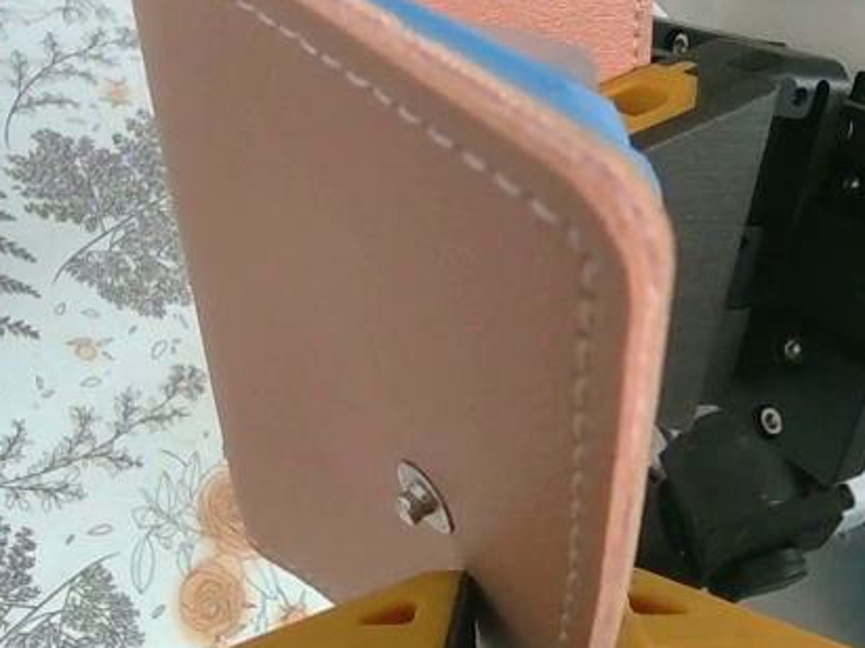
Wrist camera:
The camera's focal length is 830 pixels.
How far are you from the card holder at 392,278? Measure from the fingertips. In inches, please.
1.6 in
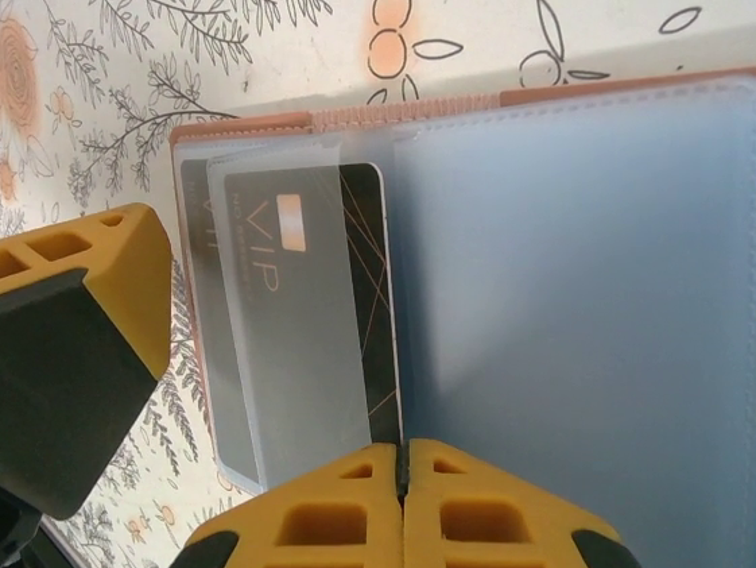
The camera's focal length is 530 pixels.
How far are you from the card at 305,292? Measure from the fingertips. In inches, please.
1.6 in
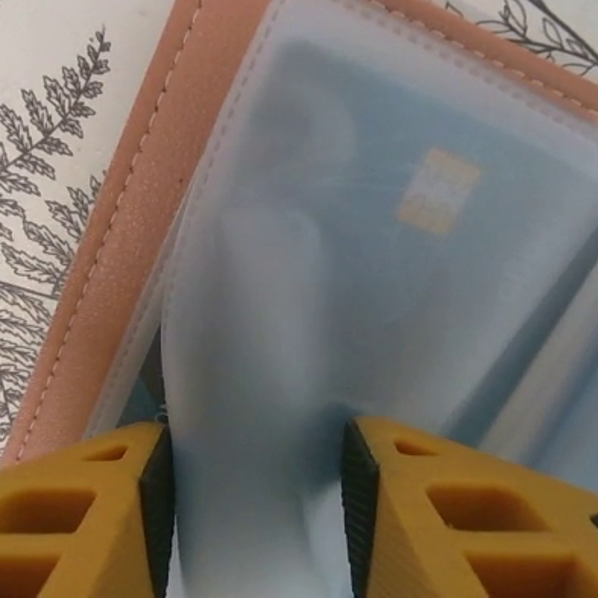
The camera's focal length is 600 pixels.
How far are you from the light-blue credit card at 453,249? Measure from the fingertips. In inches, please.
1.7 in
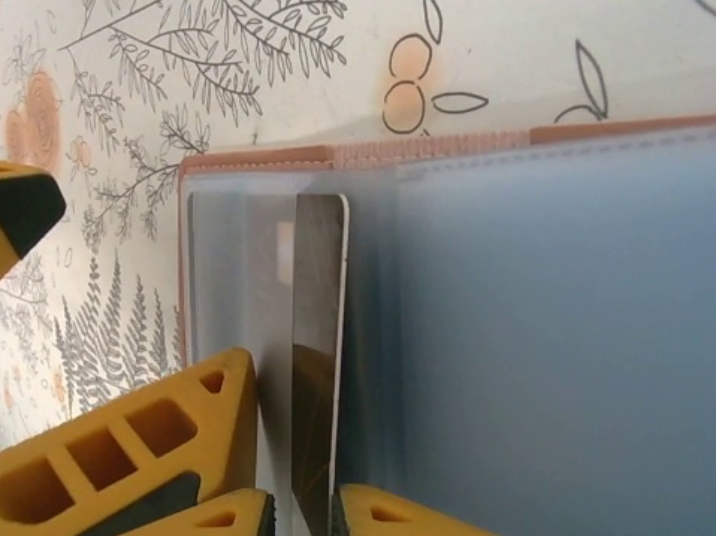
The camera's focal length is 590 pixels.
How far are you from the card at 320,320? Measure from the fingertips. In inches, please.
1.3 in
